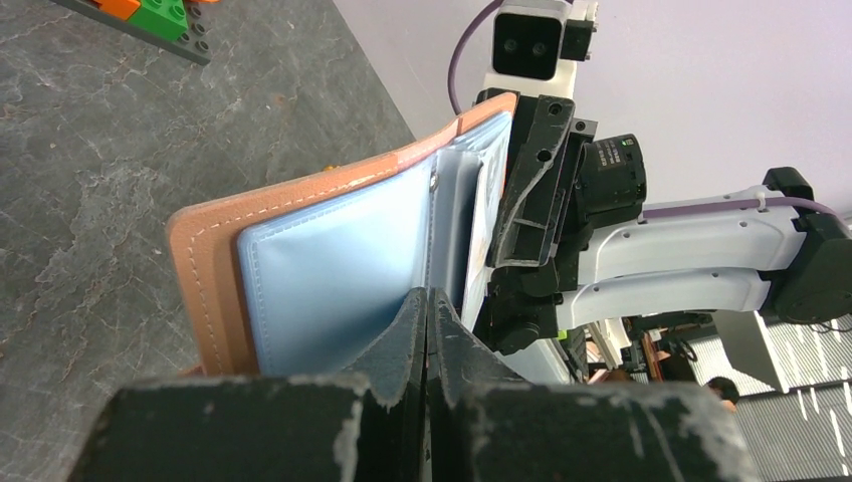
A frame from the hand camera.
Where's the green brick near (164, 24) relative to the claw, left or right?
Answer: Left.
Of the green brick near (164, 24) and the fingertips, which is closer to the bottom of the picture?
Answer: The fingertips.
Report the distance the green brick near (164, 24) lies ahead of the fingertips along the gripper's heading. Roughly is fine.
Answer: 227 mm.
